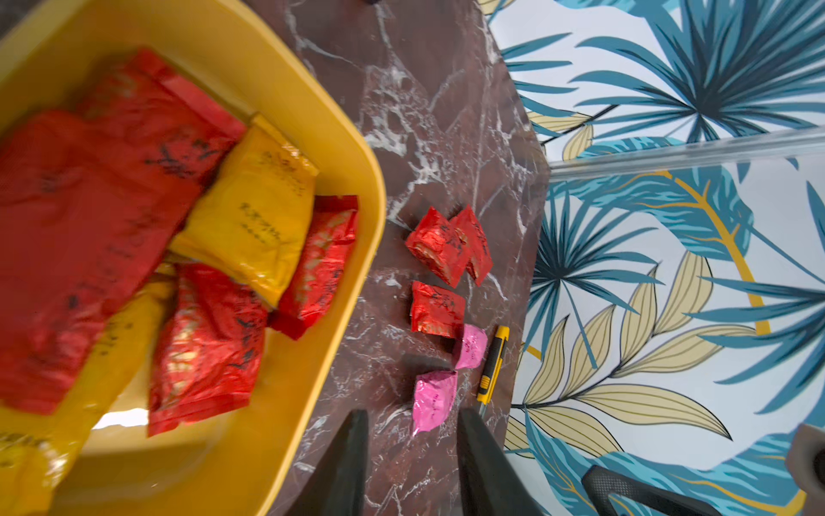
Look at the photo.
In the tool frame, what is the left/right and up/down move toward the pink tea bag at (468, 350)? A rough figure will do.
3 inches to the right / 7 inches down
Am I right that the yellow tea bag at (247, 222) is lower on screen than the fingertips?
no
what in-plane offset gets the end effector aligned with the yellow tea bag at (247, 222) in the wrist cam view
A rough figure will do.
3 inches to the left and 1 inch up
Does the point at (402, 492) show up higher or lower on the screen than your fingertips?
lower
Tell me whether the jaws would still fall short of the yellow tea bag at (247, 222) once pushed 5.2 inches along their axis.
no
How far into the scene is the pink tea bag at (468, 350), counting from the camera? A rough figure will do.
15 inches
